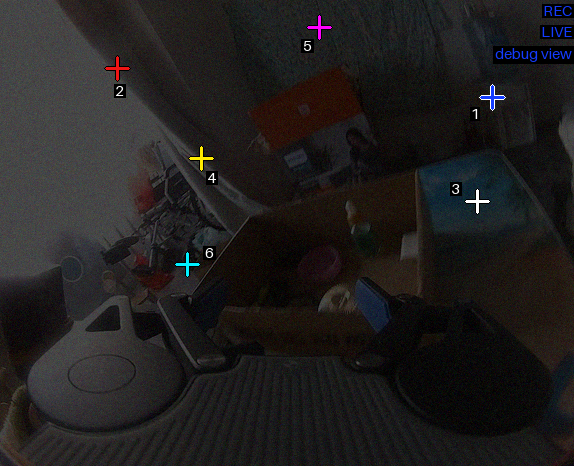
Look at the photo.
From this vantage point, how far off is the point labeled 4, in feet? approximately 5ft
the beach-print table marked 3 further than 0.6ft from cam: yes
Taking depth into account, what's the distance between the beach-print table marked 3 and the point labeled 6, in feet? approximately 6ft
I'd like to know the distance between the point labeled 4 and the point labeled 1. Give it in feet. approximately 5ft
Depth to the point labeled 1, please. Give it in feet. approximately 3ft
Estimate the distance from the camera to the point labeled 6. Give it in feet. approximately 6ft
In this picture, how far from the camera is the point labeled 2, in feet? approximately 4ft
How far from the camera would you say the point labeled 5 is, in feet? approximately 5ft
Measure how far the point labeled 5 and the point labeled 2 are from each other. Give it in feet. approximately 4ft
